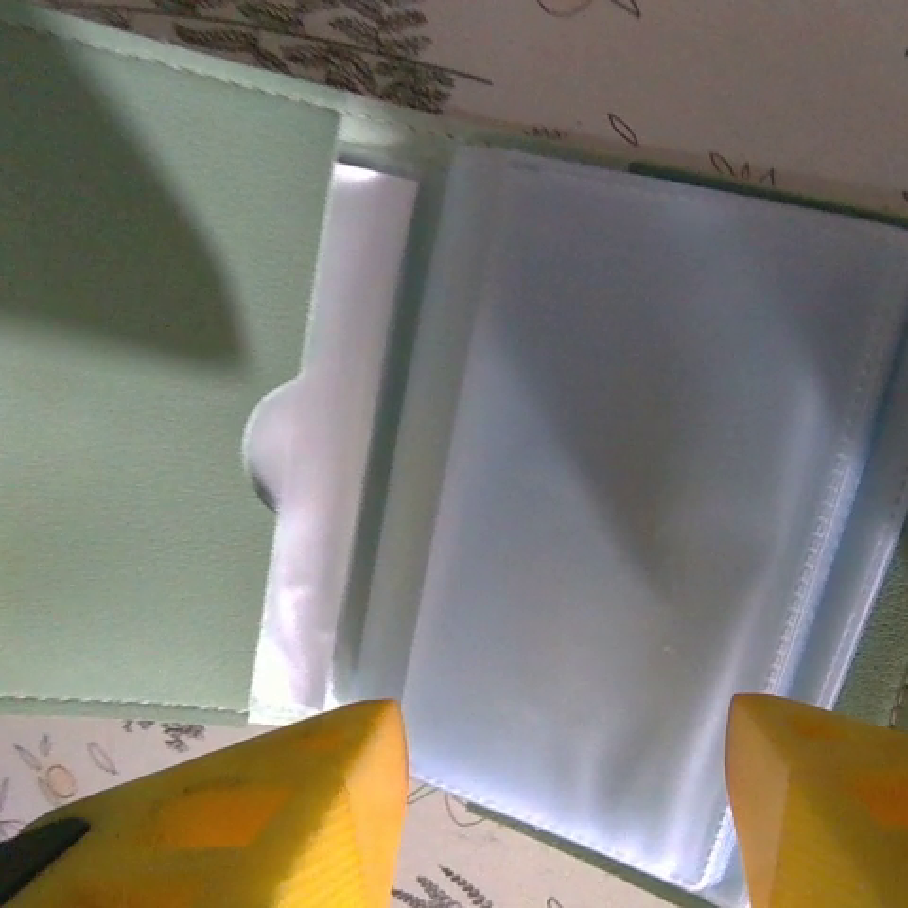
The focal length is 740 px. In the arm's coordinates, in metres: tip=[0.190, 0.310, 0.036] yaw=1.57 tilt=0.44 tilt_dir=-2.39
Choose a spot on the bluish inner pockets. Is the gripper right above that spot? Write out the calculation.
Bluish inner pockets: pixel (628, 492)
Going straight down, the gripper lands at: (592, 694)
Offset right in the image ≈ 0.005 m
Offset up in the image ≈ 0.029 m
Image right, in the arm's axes = (cos(yaw), sin(yaw)) = (cos(1.57), sin(1.57)) = (0.001, 1.000)
Image up, in the arm's axes = (-sin(yaw), cos(yaw)) = (-1.000, 0.001)
Move = offset right × image right + offset up × image up = 0.005 × (0.001, 1.000) + 0.029 × (-1.000, 0.001) = (-0.029, 0.005) m
Target = tip + move = (0.190, 0.310) + (-0.029, 0.005) = (0.161, 0.315) m
Length of the move = √((-0.029)² + 0.005²) = 0.029 m
Lined up (within 0.02 m)? 0.029 ≥ 0.02, so no
